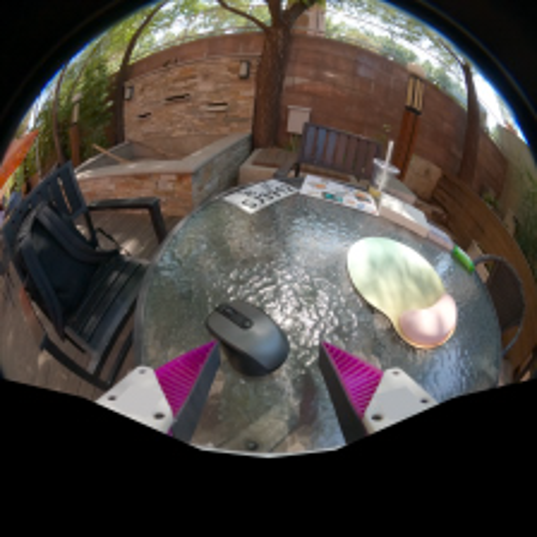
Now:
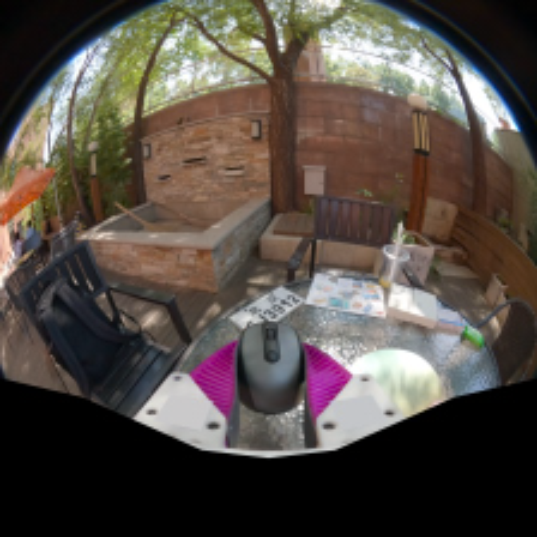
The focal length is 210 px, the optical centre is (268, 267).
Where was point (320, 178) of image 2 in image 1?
[304, 118]
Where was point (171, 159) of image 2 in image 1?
[153, 98]
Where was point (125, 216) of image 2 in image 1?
[103, 157]
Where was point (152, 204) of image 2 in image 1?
[130, 143]
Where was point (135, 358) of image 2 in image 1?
[111, 277]
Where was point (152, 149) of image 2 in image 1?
[134, 91]
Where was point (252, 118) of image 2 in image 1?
[242, 59]
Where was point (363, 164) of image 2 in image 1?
[350, 111]
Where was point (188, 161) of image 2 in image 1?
[170, 99]
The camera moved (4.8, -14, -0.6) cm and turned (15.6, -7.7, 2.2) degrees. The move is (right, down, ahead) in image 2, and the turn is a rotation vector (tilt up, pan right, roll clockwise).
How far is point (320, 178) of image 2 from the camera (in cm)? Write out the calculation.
In image 1: (304, 118)
Lens distortion: too large to triangulate
Depth ≈ 291.3 cm
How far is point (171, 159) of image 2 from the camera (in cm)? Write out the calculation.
In image 1: (153, 98)
Lens distortion: too large to triangulate
Depth ≈ 314.1 cm
